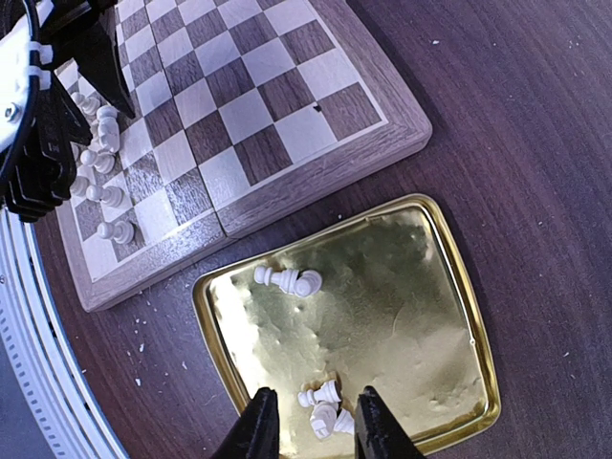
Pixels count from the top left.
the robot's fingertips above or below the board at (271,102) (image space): Below.
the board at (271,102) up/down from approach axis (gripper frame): Up by 8.1 cm.
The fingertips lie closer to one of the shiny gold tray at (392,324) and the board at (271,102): the shiny gold tray.
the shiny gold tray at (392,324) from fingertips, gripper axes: Right by 5.1 cm / down by 5.3 cm / forward by 9.7 cm.
